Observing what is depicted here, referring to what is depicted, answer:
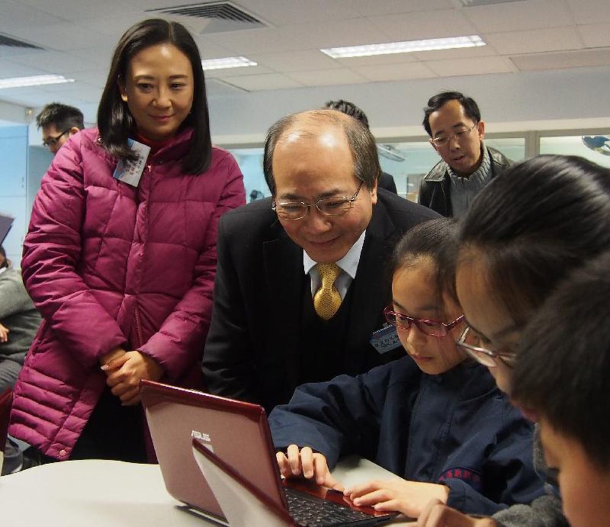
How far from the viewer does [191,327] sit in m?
1.81

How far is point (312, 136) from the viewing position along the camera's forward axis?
1.49 m

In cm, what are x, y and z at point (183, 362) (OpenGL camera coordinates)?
(-30, -24, -179)

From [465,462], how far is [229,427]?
0.43 meters

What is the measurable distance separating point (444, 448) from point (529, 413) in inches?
29.3

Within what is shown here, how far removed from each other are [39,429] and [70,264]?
41 centimetres

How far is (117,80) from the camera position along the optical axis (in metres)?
1.90

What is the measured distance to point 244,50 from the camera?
670cm

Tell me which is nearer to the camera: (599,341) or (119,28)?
(599,341)

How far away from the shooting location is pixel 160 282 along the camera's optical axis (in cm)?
183

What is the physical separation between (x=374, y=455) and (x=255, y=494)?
0.54 metres

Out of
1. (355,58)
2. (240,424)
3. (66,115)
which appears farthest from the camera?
(355,58)

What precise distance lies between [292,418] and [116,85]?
103cm

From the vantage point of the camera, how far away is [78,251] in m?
1.86

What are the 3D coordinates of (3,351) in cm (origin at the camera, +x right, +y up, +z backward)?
(-133, -38, -322)

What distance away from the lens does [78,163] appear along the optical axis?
1878mm

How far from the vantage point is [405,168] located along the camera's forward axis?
858 cm

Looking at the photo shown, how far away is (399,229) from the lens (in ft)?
5.35

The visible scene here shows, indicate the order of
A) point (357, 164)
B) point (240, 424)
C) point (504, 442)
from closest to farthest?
point (240, 424)
point (504, 442)
point (357, 164)

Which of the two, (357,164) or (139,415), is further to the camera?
(139,415)

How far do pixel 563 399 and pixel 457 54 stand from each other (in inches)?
257

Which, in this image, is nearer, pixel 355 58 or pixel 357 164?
pixel 357 164

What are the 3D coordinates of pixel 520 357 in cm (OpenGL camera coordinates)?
(17, -7, -58)
